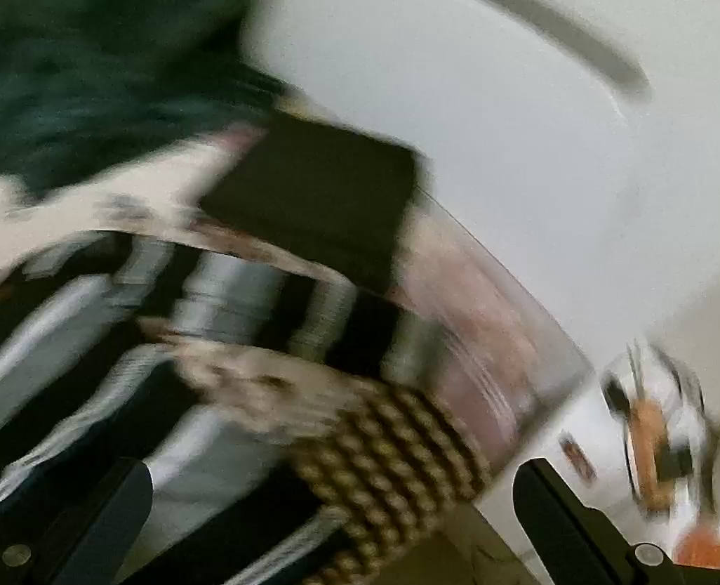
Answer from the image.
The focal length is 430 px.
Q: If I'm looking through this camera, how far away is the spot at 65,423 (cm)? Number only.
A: 38.8
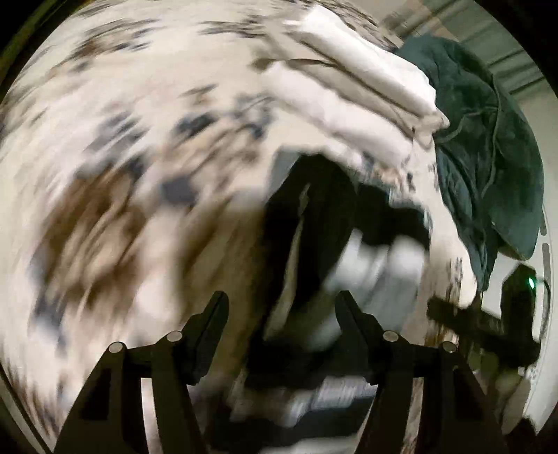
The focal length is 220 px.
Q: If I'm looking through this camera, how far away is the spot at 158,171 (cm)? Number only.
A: 22.7
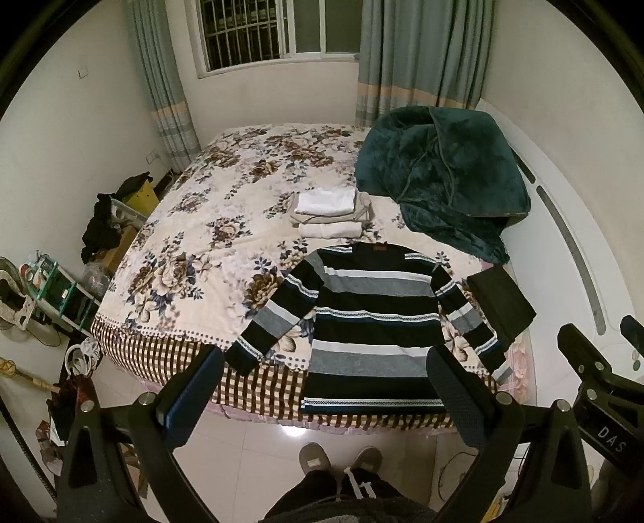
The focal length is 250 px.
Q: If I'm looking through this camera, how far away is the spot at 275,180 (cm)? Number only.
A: 113.9
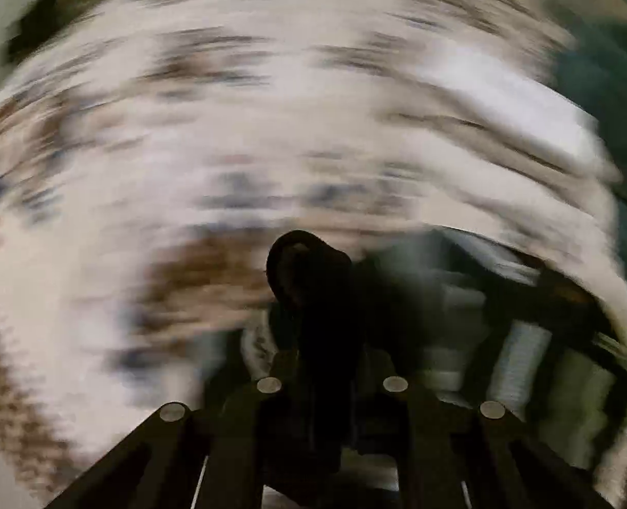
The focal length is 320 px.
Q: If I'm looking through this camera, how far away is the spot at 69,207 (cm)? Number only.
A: 28.1
